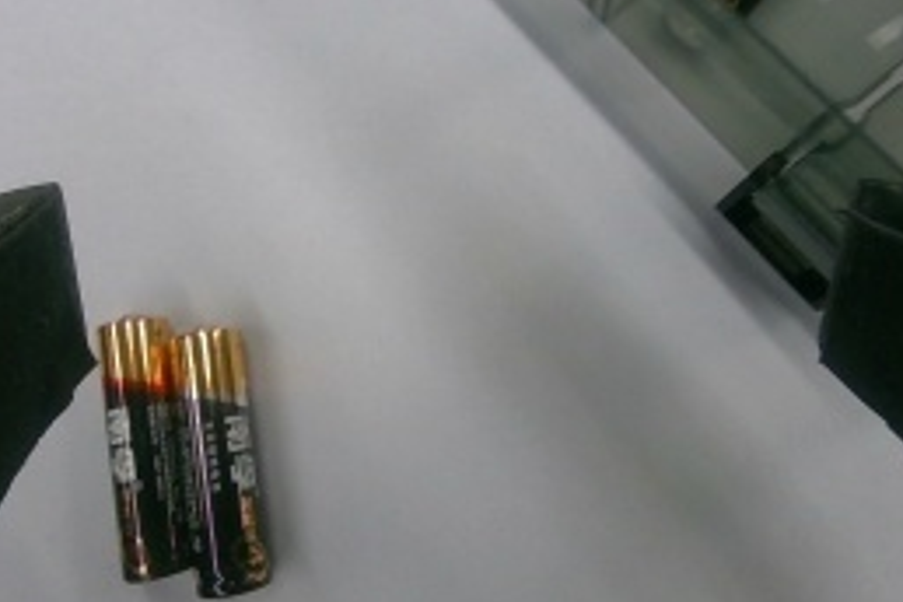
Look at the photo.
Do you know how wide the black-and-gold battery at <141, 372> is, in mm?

13 millimetres.

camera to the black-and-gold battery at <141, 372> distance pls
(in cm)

14.6 centimetres.

